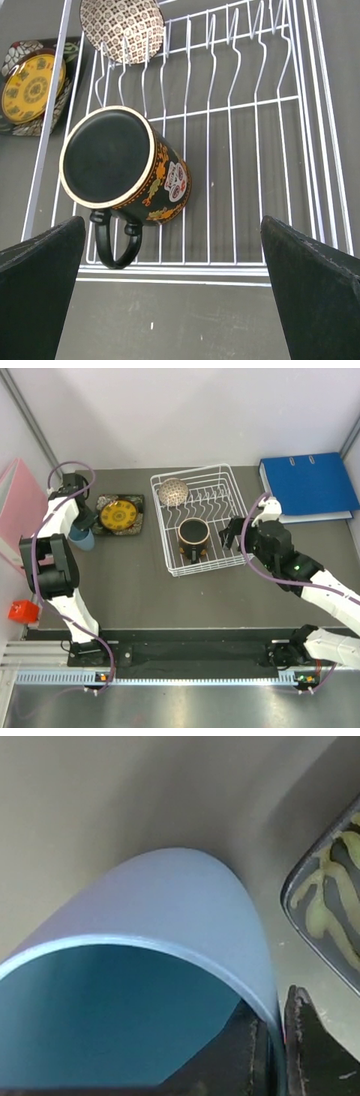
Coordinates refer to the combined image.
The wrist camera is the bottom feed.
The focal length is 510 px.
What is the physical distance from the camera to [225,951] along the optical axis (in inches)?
4.57

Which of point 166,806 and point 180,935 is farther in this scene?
point 166,806

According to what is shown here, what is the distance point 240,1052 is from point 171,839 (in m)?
0.131

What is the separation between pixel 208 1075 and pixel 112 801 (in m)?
0.147

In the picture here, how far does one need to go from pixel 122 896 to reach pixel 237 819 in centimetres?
8.8

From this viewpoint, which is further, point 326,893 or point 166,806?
point 166,806

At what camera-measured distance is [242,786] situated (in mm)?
200

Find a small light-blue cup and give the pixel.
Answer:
[131,992]

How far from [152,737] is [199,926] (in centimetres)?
10.5

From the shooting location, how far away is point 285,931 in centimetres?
21.8

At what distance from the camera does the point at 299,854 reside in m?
0.206

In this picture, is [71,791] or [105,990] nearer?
[105,990]

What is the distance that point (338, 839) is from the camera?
178 mm

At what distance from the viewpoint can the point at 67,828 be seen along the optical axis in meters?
0.216

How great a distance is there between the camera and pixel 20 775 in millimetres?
211

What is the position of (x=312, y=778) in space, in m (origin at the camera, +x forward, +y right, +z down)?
(0.195, 0.051, -0.054)

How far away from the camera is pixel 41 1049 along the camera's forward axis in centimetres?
14.8

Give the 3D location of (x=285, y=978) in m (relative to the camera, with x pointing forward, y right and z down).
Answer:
(0.226, 0.048, 0.028)
